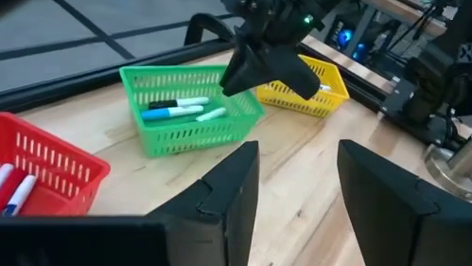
Along the tool axis, the marker seen at (5, 169) sits beyond the tool tip by 5.2 inches.
The planar move that aligns the end effector with the marker seen at (5, 169) is 9.6 inches left and 3.6 inches down.
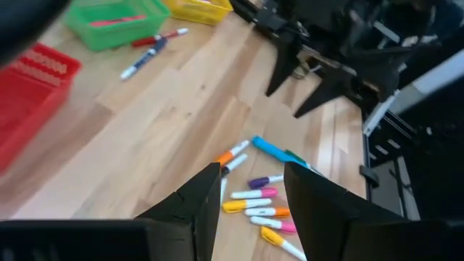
Along the tool axis, the orange marker seen at (228, 156) sits beyond the tool tip by 9.6 inches.
